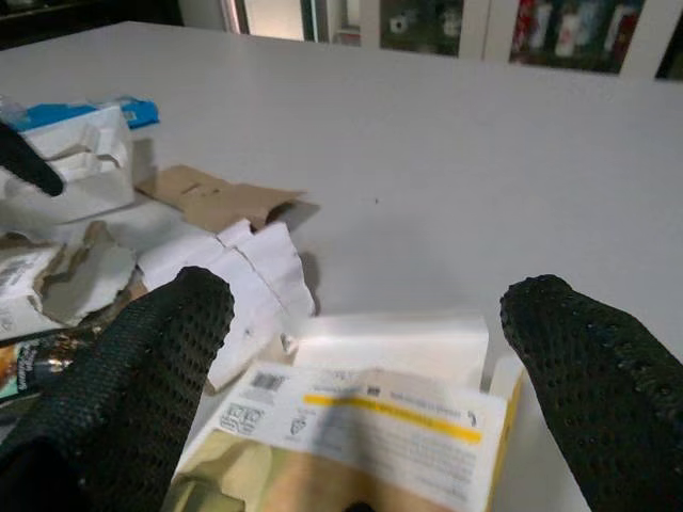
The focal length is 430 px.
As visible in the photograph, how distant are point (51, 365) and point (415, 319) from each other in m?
0.168

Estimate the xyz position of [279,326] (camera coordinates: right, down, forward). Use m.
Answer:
(-0.031, 0.038, 0.224)

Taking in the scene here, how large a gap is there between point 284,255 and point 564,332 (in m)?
0.182

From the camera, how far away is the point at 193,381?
81 millimetres

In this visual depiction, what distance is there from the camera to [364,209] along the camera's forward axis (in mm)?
300

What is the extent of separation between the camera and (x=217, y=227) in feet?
0.974

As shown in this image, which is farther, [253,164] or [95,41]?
[95,41]

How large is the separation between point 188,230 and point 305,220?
0.265 feet

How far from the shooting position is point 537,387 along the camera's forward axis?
8.9cm

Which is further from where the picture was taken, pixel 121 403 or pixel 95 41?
pixel 95 41

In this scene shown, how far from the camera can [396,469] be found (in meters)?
0.130

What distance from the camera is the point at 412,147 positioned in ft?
1.210

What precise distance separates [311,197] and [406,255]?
94 millimetres

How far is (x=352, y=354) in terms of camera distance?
0.662 feet

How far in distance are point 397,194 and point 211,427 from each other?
0.659 feet

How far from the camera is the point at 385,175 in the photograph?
0.334 meters

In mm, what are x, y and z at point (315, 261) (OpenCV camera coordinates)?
(-14, 6, 262)

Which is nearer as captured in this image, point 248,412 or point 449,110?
point 248,412

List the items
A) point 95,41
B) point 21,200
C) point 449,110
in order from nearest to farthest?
point 21,200 → point 449,110 → point 95,41

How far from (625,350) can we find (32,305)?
25.6 centimetres

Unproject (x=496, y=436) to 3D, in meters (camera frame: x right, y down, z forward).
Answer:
(0.049, 0.057, 0.134)

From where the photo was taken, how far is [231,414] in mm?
171

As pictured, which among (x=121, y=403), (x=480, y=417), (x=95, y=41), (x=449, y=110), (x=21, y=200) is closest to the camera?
(x=121, y=403)
